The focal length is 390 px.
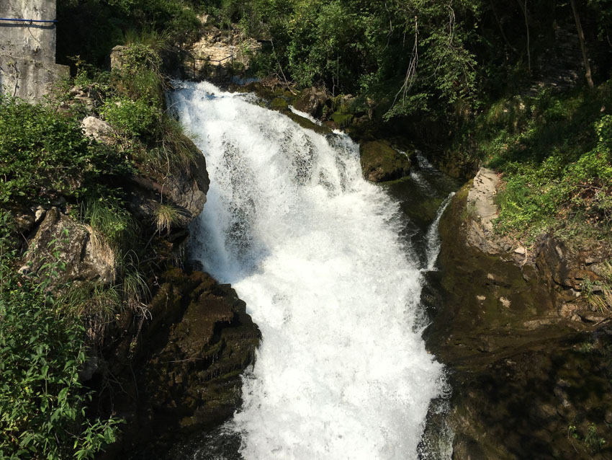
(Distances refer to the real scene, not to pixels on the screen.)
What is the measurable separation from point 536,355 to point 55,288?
233 inches

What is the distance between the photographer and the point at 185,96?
10.2 m

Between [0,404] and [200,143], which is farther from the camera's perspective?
[200,143]

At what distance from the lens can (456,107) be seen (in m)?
10.9

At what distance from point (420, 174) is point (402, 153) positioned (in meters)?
0.89

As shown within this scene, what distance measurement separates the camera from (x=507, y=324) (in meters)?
6.09

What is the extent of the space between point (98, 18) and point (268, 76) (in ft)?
19.4

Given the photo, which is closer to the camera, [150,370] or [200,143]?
[150,370]

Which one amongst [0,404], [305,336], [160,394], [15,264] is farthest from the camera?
[305,336]

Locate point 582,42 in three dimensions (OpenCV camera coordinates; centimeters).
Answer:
(575, -389, 804)

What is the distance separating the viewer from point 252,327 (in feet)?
20.2

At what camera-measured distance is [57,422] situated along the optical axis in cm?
346

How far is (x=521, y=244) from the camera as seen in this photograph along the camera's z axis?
23.4 ft

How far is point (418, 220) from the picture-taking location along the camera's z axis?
862 cm

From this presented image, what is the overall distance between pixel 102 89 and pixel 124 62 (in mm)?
1465

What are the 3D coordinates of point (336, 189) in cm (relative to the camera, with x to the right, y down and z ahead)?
(79, -105, 993)

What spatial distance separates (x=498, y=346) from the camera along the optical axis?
18.6 feet

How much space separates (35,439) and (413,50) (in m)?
10.8

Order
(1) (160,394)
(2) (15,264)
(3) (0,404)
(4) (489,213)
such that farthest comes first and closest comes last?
(4) (489,213), (1) (160,394), (2) (15,264), (3) (0,404)

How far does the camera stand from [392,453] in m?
5.04

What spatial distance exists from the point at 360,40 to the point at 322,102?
134 inches

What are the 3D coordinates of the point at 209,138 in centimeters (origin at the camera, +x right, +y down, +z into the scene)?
(-235, -221, 936)

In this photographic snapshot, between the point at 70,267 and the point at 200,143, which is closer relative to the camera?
the point at 70,267
